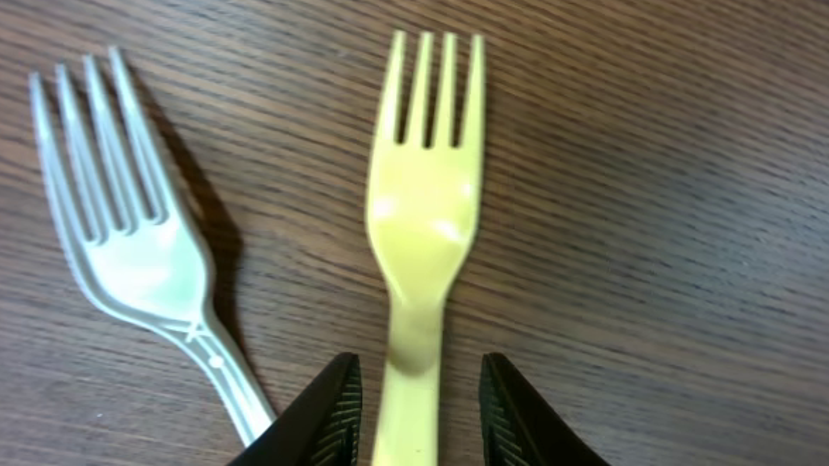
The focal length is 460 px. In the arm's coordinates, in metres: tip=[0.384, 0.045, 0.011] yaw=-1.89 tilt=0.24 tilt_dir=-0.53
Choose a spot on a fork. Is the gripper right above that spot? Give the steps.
Fork: at (137, 254)
Going straight down, the gripper lands at: (418, 338)
Gap right in the picture ≈ -0.061 m
Gap up in the picture ≈ 0.023 m
Picture right, in the arm's axes = (cos(yaw), sin(yaw)) = (cos(-1.89), sin(-1.89)) = (-0.314, -0.949)
Picture up, in the arm's axes = (-sin(yaw), cos(yaw)) = (0.949, -0.314)
Move = gap right × picture right + gap up × picture up = -0.061 × (-0.314, -0.949) + 0.023 × (0.949, -0.314) = (0.041, 0.051) m
New position = tip + move = (0.384, 0.045) + (0.041, 0.051) = (0.425, 0.096) m
Distance to move = √(0.041² + 0.051²) = 0.065 m
Lined up (within 0.02 m)? 0.065 ≥ 0.02, so no
